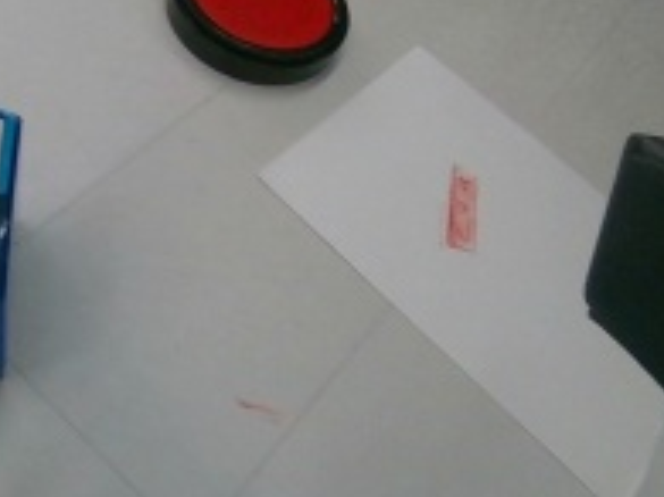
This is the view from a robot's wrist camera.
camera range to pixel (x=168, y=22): 0.263 metres
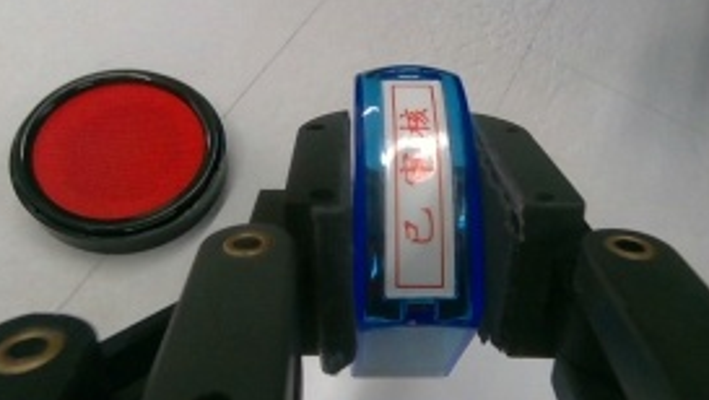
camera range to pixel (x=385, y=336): 0.099 metres
